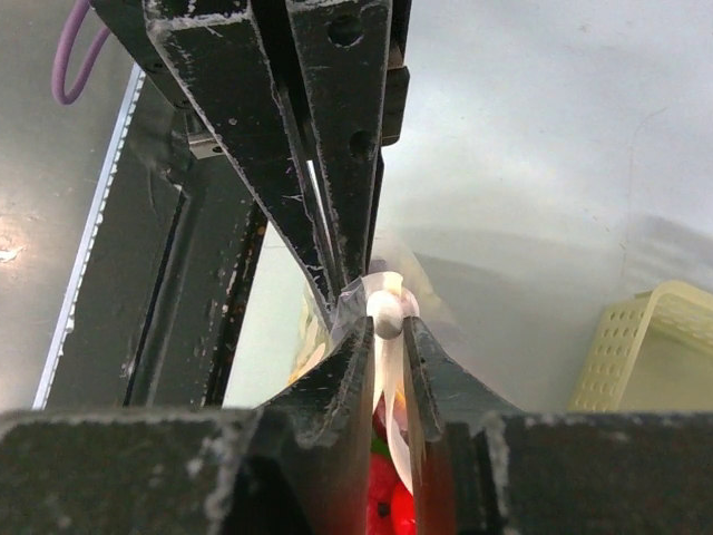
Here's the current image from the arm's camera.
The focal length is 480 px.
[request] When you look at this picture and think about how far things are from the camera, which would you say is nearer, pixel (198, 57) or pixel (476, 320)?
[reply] pixel (198, 57)
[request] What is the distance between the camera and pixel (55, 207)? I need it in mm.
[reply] 411
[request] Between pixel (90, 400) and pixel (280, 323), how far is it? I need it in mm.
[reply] 159
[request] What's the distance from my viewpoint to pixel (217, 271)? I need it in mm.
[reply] 406
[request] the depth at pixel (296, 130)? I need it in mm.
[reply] 125
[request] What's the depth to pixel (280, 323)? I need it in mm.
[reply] 403
